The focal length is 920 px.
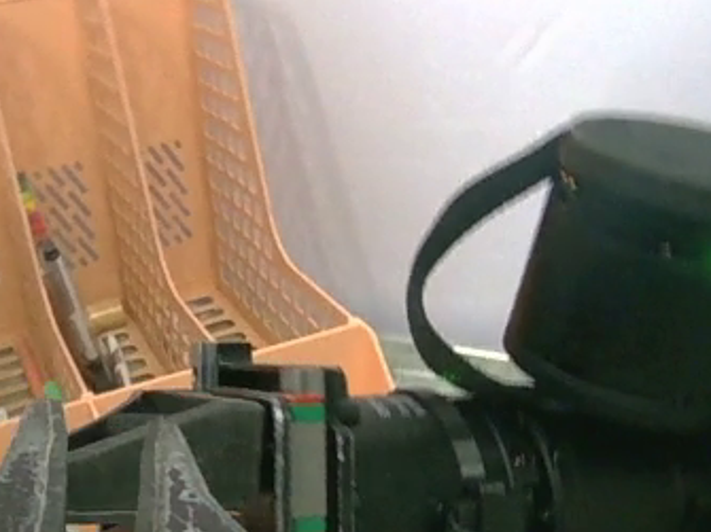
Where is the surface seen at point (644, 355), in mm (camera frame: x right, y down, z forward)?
(63, 21, 223)

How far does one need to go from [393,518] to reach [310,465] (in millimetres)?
39

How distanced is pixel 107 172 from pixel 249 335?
0.165 meters

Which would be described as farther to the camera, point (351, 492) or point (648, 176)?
point (648, 176)

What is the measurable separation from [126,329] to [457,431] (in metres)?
0.518

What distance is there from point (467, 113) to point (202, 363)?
1.483 feet

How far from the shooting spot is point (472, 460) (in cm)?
22.7

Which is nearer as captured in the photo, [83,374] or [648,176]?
[648,176]

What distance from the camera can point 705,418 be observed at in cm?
23.2

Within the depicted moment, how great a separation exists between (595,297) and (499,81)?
44.9 cm

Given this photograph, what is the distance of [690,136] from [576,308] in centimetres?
5.1

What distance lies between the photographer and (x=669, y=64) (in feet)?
2.006

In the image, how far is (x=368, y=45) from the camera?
675mm

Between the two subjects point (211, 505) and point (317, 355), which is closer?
point (211, 505)

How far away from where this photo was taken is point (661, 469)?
0.244m

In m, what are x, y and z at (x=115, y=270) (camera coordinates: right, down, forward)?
(-0.194, 0.003, 0.723)

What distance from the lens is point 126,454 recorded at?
168 mm

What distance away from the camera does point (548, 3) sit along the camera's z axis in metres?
0.621

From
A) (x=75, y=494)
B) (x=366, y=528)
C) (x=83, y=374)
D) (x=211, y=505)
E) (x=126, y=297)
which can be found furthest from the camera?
(x=126, y=297)

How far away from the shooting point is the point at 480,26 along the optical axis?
0.642m

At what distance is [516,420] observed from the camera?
0.242m

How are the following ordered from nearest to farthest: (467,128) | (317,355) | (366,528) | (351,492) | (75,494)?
1. (75,494)
2. (351,492)
3. (366,528)
4. (317,355)
5. (467,128)

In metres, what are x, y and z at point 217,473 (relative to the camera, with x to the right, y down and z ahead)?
(-0.027, 0.041, 0.176)
